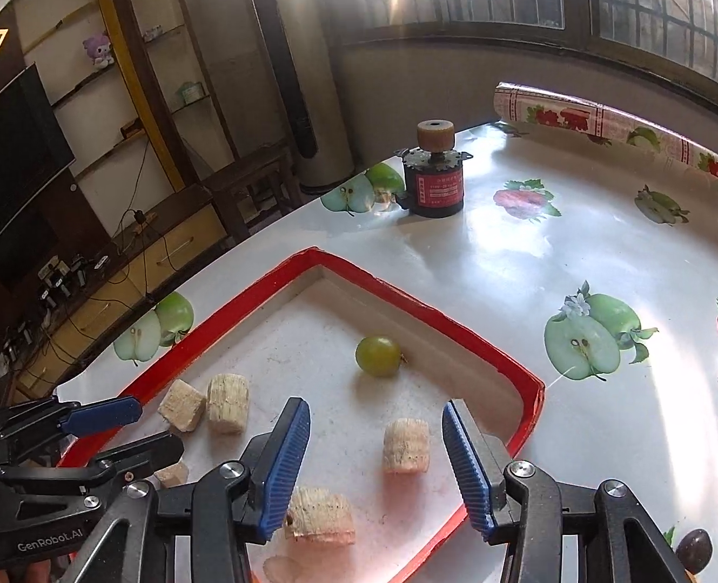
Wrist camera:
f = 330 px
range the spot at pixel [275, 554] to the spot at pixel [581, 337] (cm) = 23.8
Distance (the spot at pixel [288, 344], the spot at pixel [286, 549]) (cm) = 14.1
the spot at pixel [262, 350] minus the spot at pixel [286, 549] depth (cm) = 10.1
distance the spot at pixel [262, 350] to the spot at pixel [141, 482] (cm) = 17.3
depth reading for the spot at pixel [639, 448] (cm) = 12.8
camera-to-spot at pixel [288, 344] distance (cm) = 23.6
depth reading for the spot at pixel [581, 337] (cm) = 19.3
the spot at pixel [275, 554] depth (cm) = 13.3
